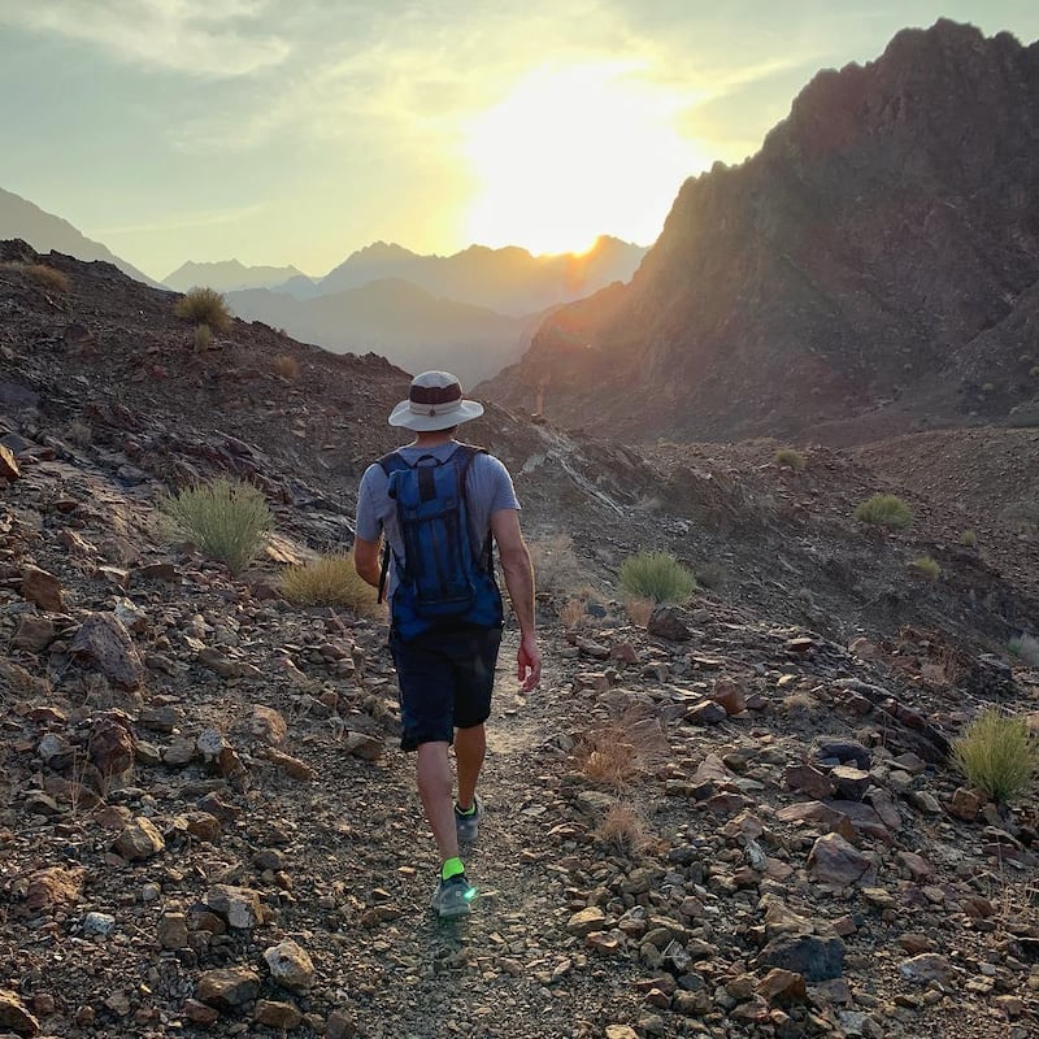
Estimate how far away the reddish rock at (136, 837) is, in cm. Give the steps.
Edges: (114, 841), (165, 841)
Actual size ≈ 18.4 cm
Apparent size = 165 - 114 = 51 px
Focal length ≈ 830 px
Distance = focal length × actual size / apparent size = 830 × 18.4 / 51 = 299.5 cm
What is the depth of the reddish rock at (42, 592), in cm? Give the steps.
Edges: (21, 579), (64, 600)
Actual size ≈ 25.9 cm
Apparent size = √((64 - 21)² + (600 - 579)²) = 48 px
Distance = focal length × actual size / apparent size = 830 × 25.9 / 48 = 447.9 cm
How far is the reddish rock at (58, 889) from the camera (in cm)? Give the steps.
Edges: (26, 889), (81, 889)
Actual size ≈ 18.0 cm
Apparent size = 81 - 26 = 55 px
Distance = focal length × actual size / apparent size = 830 × 18.0 / 55 = 271.6 cm
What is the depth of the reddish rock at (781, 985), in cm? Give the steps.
Edges: (756, 987), (806, 987)
Actual size ≈ 16.5 cm
Apparent size = 806 - 756 = 50 px
Distance = focal length × actual size / apparent size = 830 × 16.5 / 50 = 273.9 cm
